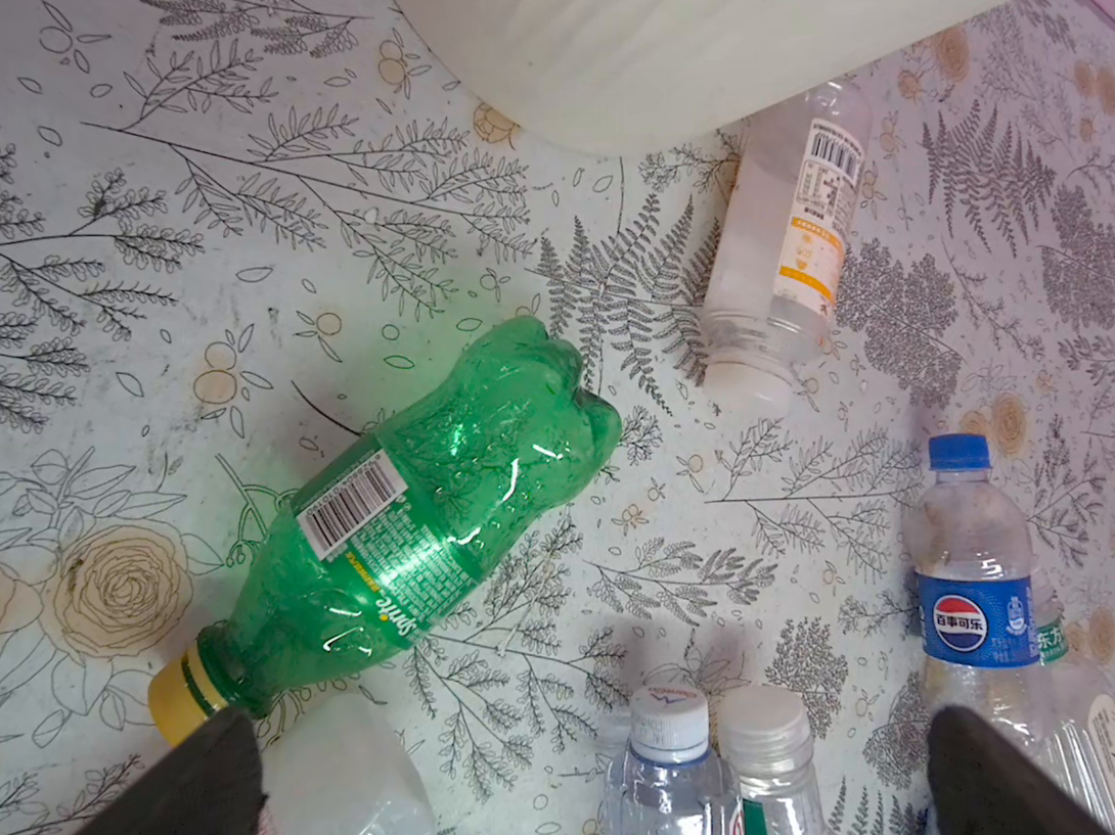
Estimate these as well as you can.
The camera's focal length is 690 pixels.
**Which way do you tap the white-labelled bottle near x=795, y=199, left or right in this view, to close the gap between it and the green bottle near x=399, y=527?
a) right
b) left**
b

**To slide the white-labelled bottle near x=795, y=199 away from the centre of the photo, which side of it should you push on, left or right?
a) left
b) right**
a

**At a constant speed, which of the white-labelled bottle near x=795, y=199 or the green bottle near x=399, y=527 would the camera reach later if heading straight for it?
a) the green bottle
b) the white-labelled bottle**
b

**Scanning this photo from bottom to top, which of the green bottle near x=399, y=527 or the white-labelled bottle near x=795, y=199 do you reach last?
a) the white-labelled bottle
b) the green bottle**
a

**A robot ignoring depth compares the image sizes of the white-labelled bottle near x=795, y=199 and the green bottle near x=399, y=527. Would it underestimate or overestimate the true size of the white-labelled bottle near x=795, y=199 relative to the green bottle near x=399, y=527?
a) overestimate
b) underestimate**
b

